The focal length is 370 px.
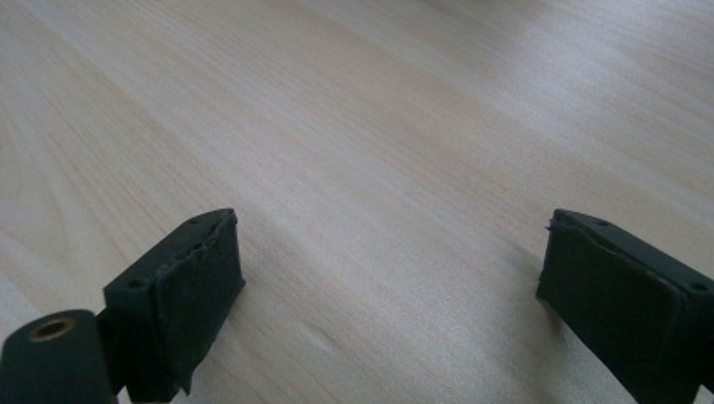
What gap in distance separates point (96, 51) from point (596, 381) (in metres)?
0.203

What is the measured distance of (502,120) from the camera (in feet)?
0.424

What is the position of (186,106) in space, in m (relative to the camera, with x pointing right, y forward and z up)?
(-0.062, 0.132, 0.034)

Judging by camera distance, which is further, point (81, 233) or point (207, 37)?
point (207, 37)

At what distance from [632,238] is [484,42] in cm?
10.6

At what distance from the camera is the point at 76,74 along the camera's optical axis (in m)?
0.139

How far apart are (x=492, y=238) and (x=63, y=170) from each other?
13.8 cm

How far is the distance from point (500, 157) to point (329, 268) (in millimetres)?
68

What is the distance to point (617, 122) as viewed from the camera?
129mm

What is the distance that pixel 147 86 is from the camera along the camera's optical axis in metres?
0.137

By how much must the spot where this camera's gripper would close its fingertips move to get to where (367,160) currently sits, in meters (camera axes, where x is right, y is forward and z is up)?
(-0.005, 0.009, 0.020)

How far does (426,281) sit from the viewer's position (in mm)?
102

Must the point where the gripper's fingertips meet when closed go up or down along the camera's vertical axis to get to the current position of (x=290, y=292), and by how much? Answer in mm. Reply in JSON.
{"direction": "down", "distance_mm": 18}

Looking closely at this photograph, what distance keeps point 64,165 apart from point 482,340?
0.140m

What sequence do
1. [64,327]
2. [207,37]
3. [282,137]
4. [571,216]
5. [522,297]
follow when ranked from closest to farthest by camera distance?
[64,327], [571,216], [522,297], [282,137], [207,37]

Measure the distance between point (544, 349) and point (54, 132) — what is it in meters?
0.168

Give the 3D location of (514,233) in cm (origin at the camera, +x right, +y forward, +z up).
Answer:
(4.7, 10.9, -0.9)

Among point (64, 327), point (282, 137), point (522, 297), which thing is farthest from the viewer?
point (282, 137)

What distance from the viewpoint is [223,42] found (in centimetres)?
14.8

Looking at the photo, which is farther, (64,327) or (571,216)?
(571,216)

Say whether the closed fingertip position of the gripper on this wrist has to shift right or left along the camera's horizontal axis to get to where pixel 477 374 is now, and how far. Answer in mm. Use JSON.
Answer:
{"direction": "right", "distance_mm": 21}

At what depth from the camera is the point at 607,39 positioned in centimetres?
14.9

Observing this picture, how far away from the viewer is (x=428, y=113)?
0.130 m

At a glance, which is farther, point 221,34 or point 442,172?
point 221,34

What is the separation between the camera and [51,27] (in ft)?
0.501

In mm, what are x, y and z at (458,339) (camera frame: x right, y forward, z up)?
(27, 95, -36)

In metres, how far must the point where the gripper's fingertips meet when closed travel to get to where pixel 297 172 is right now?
0.033
